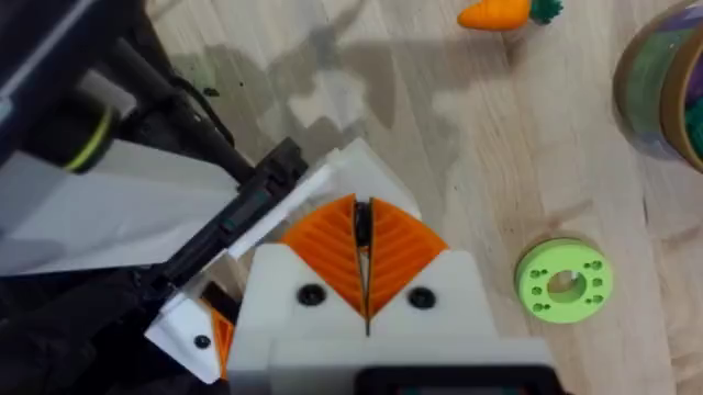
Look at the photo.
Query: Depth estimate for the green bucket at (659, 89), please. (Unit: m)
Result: 0.284 metres
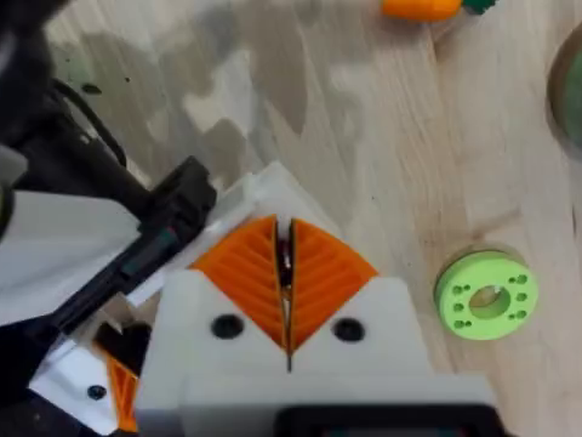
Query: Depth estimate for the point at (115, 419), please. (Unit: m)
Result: 0.239 metres
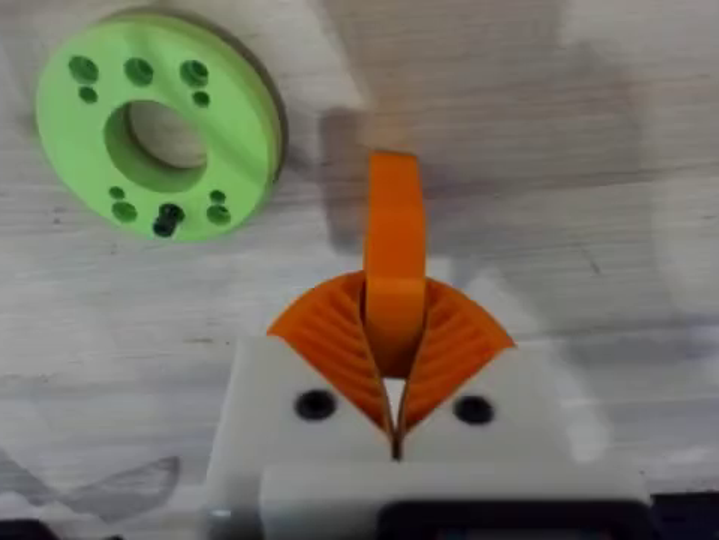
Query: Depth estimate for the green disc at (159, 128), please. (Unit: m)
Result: 0.226 metres
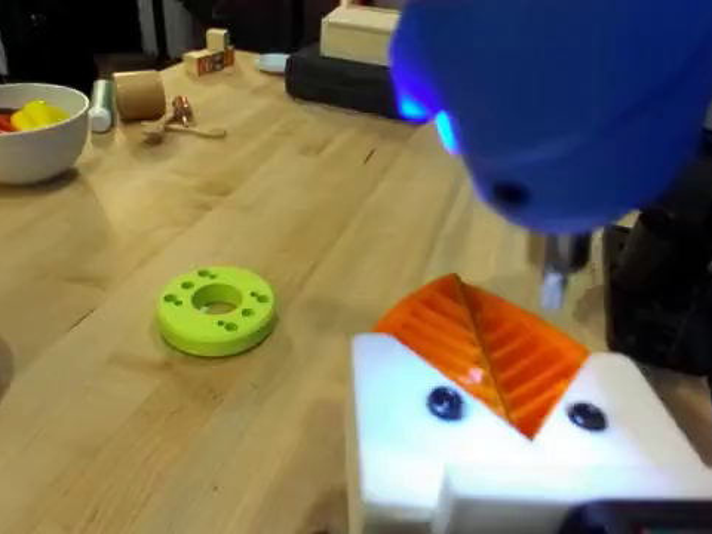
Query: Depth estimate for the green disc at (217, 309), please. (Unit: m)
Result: 0.419 metres
